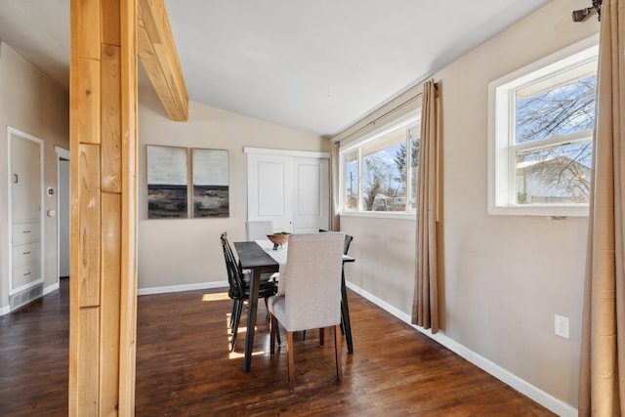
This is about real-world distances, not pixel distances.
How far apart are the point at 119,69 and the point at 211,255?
346 cm

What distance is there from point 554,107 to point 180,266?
4.54 metres

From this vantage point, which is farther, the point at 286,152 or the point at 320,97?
the point at 286,152

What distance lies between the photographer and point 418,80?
280 cm

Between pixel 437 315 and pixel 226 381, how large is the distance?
185cm

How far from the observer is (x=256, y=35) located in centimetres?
247

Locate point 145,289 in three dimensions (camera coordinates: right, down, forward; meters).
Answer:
(-2.39, 1.16, 4.11)

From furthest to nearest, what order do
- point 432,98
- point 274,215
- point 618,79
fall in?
point 274,215 → point 432,98 → point 618,79

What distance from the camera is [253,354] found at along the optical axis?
7.93 ft

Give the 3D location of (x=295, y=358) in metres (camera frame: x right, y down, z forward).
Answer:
(-0.14, 1.23, 2.35)

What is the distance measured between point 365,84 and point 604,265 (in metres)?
2.44

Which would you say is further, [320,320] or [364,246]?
[364,246]

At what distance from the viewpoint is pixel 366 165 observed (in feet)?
13.6

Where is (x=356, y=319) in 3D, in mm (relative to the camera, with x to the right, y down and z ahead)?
(488, 1223, 3146)

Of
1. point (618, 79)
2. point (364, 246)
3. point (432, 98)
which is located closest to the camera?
point (618, 79)

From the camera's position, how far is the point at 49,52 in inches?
130

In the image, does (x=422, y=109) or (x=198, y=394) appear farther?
(x=422, y=109)

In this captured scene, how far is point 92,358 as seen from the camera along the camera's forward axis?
127cm

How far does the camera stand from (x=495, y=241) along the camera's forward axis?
6.90 feet

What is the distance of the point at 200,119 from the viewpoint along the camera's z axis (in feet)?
14.4

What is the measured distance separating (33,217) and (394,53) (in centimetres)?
476

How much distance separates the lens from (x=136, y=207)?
1415 millimetres

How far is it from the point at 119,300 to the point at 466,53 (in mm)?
2866
